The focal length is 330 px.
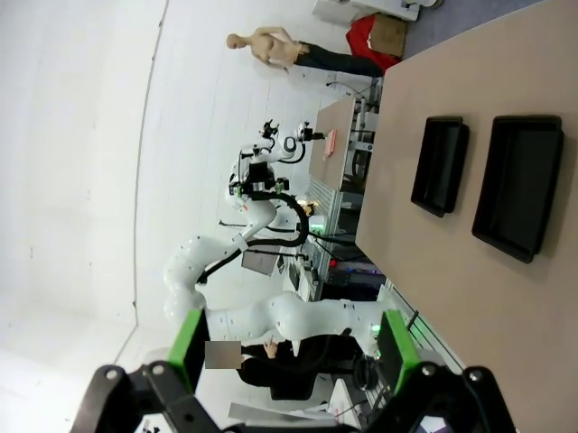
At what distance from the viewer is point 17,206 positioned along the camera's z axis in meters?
3.206

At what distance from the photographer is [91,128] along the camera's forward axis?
3.127 m

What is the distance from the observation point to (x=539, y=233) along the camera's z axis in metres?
0.317

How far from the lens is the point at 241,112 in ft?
10.993

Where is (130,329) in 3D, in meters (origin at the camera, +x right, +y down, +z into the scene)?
(-2.078, 1.375, 3.745)

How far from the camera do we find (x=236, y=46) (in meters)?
2.838

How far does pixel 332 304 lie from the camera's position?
0.969 metres

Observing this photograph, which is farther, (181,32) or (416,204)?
(181,32)

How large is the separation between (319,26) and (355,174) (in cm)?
203.5

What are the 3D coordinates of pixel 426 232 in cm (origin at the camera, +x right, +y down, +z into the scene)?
(29.1, 1.5, 64.1)

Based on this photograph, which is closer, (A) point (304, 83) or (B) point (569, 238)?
(B) point (569, 238)

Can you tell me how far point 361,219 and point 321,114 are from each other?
6.181 ft

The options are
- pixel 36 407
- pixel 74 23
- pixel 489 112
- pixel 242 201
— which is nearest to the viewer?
pixel 489 112

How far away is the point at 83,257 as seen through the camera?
349.5 cm

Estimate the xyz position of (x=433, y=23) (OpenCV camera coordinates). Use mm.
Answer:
(1196, -1668, 2110)

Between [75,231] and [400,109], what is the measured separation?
12.927ft

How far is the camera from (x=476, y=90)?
489mm

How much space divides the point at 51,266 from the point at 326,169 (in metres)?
3.744

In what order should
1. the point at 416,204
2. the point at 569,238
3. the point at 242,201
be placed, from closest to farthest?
the point at 569,238 → the point at 416,204 → the point at 242,201

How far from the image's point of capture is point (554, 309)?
0.958 ft

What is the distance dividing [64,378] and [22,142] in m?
2.923

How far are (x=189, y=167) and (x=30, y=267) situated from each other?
2.761 meters

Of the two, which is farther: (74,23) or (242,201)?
(74,23)
